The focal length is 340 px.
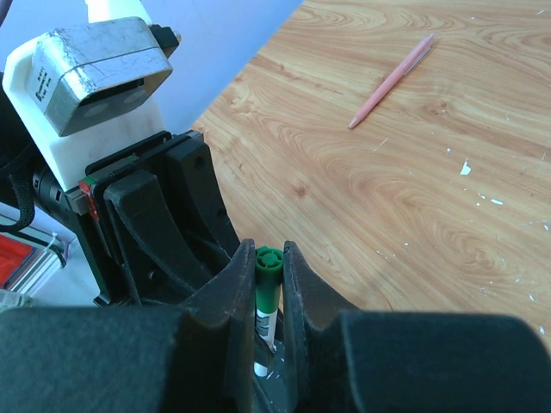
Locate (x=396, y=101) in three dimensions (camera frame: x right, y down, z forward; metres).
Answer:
(0.141, -0.119, 0.382)

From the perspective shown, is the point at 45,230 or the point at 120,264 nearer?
the point at 120,264

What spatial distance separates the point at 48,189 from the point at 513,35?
431mm

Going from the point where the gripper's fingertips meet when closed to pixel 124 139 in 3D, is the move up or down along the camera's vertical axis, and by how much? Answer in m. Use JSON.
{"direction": "up", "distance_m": 0.051}

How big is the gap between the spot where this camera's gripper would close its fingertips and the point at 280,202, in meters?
0.263

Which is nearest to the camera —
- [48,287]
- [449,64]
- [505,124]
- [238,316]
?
[238,316]

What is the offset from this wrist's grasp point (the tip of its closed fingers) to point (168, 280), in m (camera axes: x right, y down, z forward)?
(-0.053, 0.024, 0.039)

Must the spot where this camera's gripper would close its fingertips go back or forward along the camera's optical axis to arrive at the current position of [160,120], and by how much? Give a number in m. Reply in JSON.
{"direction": "forward", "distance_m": 0.027}

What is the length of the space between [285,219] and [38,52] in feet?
1.010

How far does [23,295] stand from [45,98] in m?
0.701

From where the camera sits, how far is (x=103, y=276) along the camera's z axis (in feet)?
0.585

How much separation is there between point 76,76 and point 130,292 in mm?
125

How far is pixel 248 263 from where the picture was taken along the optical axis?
0.114 metres

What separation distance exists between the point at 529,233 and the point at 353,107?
0.241m

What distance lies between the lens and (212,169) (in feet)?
0.585

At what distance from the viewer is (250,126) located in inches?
20.76

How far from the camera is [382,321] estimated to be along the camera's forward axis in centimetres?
3.3

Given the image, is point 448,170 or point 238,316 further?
point 448,170

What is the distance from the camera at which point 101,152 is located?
0.505 feet

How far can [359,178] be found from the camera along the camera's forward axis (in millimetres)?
360

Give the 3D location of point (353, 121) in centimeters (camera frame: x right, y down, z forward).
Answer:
(9.5, -9.8, 39.7)

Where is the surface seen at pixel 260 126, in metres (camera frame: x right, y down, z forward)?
(-0.019, -0.120, 0.513)

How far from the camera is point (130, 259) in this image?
164 mm

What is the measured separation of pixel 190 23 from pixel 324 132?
0.377 meters

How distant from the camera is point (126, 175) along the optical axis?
0.152 m

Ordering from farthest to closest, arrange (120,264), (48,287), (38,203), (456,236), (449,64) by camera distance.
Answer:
(48,287)
(449,64)
(456,236)
(38,203)
(120,264)

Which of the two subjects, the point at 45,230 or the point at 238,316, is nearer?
the point at 238,316
